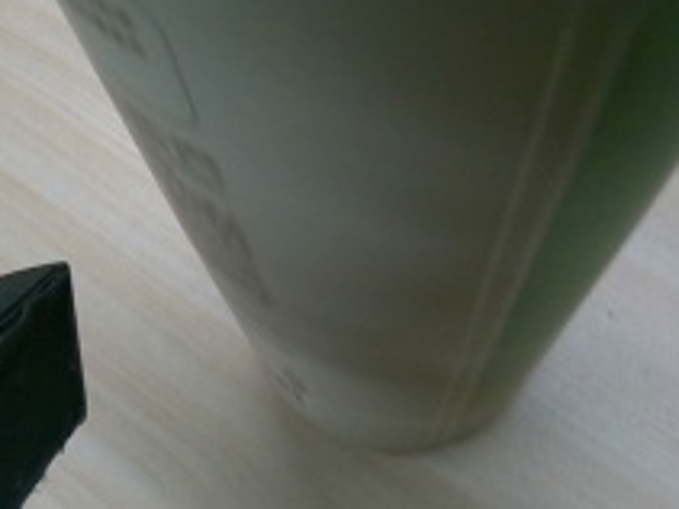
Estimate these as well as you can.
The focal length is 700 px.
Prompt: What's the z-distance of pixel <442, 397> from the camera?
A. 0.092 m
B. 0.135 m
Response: B

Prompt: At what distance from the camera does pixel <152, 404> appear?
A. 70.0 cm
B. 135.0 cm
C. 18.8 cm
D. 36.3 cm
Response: C

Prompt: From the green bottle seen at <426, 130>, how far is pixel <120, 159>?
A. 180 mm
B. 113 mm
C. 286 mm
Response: A

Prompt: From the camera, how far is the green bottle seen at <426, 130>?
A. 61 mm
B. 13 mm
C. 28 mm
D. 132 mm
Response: A

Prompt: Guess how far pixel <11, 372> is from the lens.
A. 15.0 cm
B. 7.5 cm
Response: B

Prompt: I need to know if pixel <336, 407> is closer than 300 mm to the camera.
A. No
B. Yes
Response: B

